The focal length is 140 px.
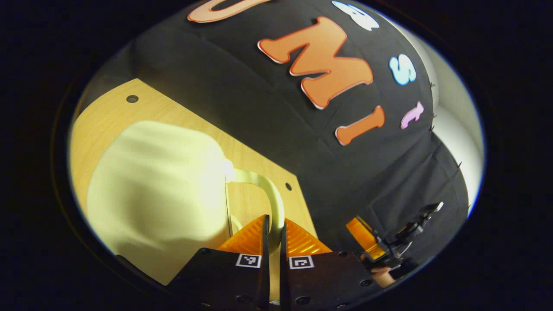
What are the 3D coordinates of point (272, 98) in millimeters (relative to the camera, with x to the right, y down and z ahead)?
(-15, -268, 497)

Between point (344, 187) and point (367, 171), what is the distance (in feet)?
0.823

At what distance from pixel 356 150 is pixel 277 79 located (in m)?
0.659

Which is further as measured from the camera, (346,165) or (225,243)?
(346,165)

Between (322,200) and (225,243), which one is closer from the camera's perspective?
(225,243)

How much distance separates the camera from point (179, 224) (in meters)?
0.088

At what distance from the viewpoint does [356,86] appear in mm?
428

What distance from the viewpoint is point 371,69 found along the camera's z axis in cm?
34.7

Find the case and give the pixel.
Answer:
(160, 189)

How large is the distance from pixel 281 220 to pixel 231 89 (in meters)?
0.526

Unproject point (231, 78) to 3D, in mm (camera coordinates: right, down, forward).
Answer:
(-166, -335, 412)

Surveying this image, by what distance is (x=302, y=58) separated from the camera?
35.4cm

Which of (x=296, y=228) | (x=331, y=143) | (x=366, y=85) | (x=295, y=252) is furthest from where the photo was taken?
(x=331, y=143)

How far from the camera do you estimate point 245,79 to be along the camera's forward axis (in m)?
0.421

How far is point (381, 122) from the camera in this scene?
572 mm

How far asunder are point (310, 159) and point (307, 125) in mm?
283

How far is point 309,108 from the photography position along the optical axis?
535 mm

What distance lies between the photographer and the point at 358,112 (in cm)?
53.4
